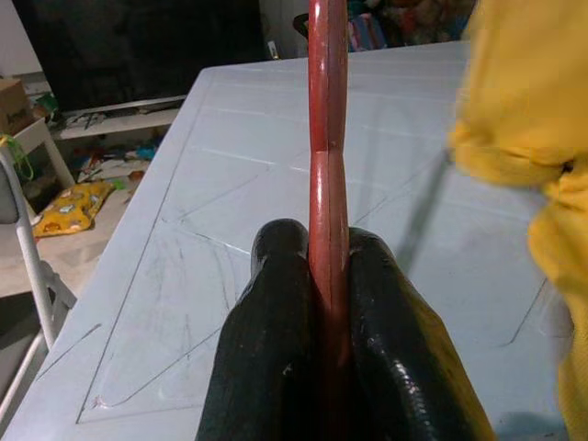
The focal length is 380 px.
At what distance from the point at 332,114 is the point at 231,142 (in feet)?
1.103

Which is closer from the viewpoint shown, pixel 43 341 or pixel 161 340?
pixel 161 340

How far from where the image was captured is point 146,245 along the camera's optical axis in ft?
0.851

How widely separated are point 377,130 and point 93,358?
1.055 ft

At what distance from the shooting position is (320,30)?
86 millimetres

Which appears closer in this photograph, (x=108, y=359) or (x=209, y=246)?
(x=108, y=359)

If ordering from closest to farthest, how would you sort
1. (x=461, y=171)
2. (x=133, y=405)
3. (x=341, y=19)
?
(x=341, y=19) → (x=133, y=405) → (x=461, y=171)

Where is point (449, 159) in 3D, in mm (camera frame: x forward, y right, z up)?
(319, 130, 52)

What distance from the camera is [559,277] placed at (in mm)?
190

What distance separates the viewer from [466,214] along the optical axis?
0.820 ft

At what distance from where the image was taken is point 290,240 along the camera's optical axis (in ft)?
0.275

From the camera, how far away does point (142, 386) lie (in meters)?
0.168

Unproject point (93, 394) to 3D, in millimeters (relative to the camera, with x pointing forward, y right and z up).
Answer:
(168, -92, -79)

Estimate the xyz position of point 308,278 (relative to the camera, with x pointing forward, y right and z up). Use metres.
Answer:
(0.072, 0.002, -0.011)

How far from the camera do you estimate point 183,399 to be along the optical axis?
160 mm

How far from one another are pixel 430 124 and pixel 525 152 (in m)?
0.154

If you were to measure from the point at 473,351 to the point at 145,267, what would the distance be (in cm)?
19.2

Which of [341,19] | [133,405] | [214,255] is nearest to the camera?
[341,19]

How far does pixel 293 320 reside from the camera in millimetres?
60

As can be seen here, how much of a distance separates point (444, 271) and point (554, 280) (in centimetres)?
5.3

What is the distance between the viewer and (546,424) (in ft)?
0.449

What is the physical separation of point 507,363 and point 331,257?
130 mm
